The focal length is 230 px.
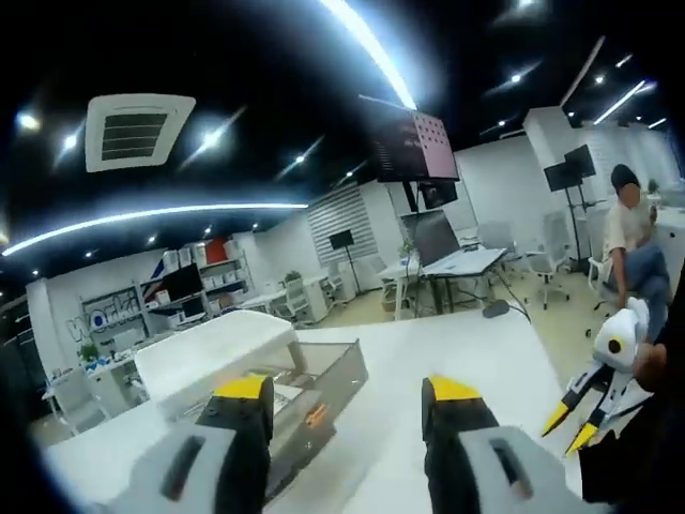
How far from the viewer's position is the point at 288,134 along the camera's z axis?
8.447 ft

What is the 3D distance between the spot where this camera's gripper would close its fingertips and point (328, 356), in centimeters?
17.1

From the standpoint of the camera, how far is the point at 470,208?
3.993 meters

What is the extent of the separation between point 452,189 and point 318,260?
14.603 ft

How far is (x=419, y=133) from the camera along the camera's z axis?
0.794 meters

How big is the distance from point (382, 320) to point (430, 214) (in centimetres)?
241.4

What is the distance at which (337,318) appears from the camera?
3.929 m

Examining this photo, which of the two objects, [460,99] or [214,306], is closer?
[460,99]

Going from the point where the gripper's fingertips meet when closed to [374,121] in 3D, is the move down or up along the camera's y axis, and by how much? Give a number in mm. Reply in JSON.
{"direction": "up", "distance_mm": 564}

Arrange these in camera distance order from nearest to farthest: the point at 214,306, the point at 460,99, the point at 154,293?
the point at 460,99
the point at 154,293
the point at 214,306

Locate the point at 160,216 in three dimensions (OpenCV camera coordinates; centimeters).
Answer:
(-336.9, -98.9, 293.8)

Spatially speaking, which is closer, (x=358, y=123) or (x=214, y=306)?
(x=358, y=123)

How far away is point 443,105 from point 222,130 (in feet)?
10.086

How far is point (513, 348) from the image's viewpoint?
0.392m

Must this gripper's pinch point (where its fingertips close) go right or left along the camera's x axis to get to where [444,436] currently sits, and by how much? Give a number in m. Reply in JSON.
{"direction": "right", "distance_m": 0.038}

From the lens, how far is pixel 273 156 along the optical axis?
298.5cm

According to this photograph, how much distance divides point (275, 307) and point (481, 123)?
5082 millimetres

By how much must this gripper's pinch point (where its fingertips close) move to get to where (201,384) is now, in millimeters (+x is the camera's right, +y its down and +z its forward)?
(-153, 70, 58)

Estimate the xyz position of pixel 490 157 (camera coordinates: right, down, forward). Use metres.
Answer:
(2.940, -2.329, 3.503)

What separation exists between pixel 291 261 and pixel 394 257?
2649mm

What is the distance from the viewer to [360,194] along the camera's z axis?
503.8 centimetres

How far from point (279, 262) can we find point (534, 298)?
5.689 m

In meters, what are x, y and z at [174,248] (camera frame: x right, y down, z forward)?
(-4.071, -0.539, 4.191)

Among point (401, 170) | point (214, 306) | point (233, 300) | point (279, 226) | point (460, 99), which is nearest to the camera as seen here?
point (401, 170)

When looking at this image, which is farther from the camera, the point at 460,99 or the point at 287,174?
the point at 287,174

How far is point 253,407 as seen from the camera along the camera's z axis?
0.069m

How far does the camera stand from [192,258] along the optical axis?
13.776 ft
